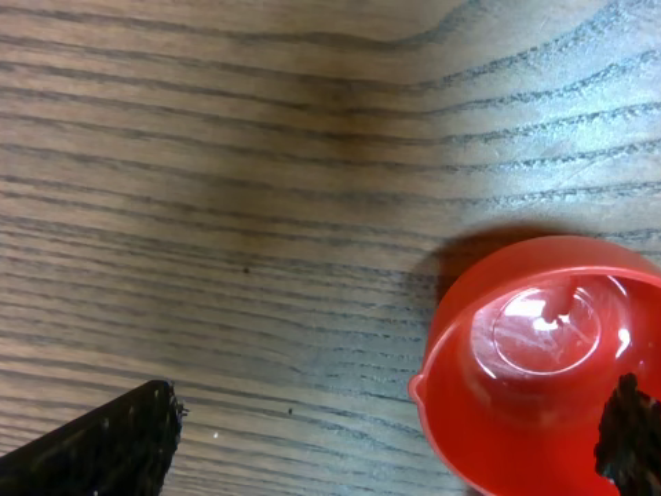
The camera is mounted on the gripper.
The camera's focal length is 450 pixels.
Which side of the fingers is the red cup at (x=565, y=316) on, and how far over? 4.5 centimetres to the right
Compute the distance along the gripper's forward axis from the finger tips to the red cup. 2.6 centimetres
